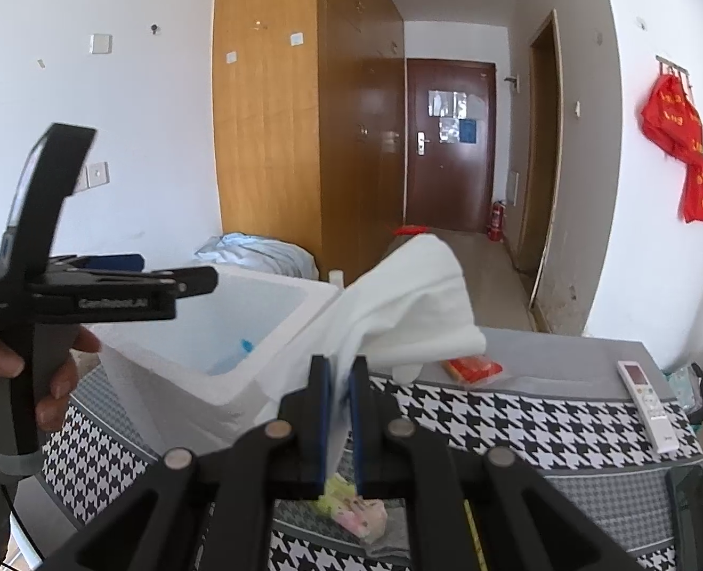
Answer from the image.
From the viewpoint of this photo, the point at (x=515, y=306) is 210.1 centimeters away.
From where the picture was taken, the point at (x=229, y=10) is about 111.6 centimeters away.
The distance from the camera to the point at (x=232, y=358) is 32.7 centimeters.
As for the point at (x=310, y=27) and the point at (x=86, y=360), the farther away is the point at (x=310, y=27).
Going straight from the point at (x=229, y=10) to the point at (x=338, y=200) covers 121.0 centimeters.
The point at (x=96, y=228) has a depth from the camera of 92.6 centimeters.
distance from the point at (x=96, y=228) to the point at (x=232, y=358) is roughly 105.2 centimeters
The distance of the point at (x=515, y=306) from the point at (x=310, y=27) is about 209.9 centimeters.
